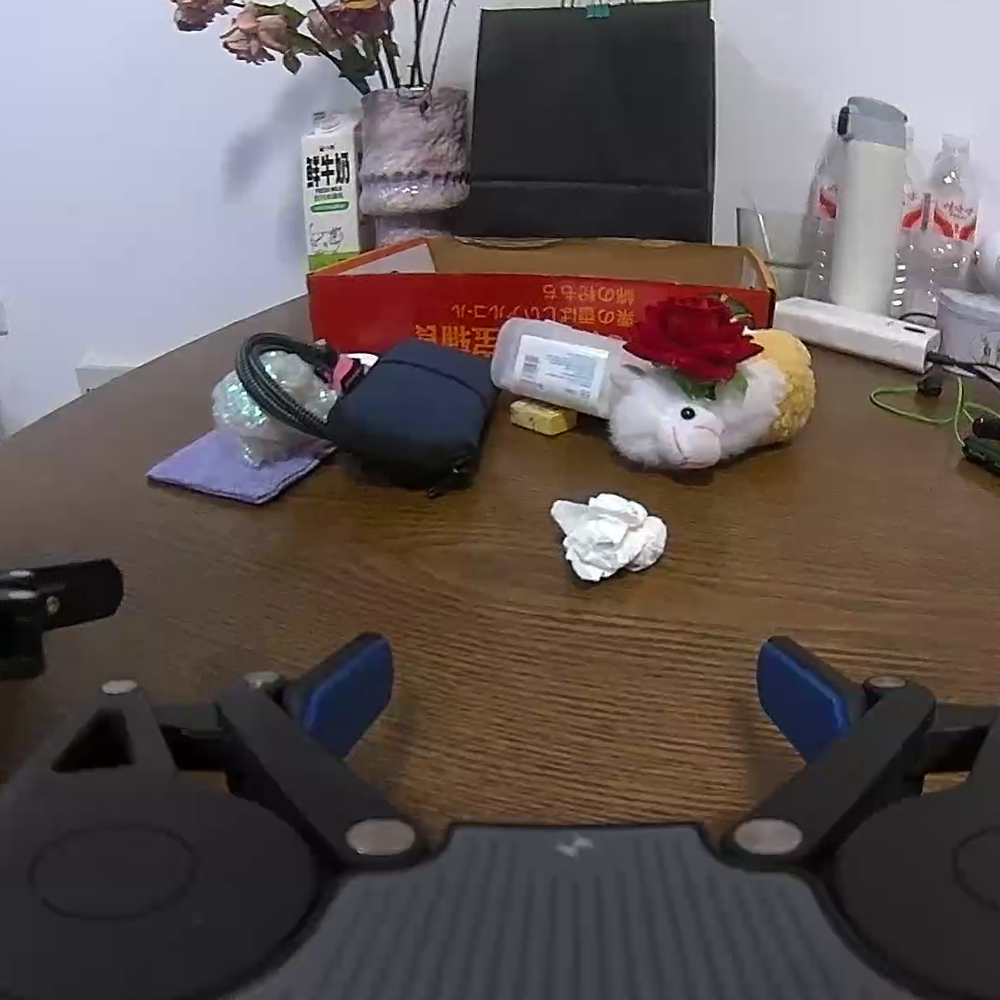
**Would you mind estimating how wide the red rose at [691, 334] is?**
5.3 centimetres.

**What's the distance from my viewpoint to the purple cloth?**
31.2 centimetres.

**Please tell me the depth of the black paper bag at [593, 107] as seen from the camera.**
58.2 centimetres.

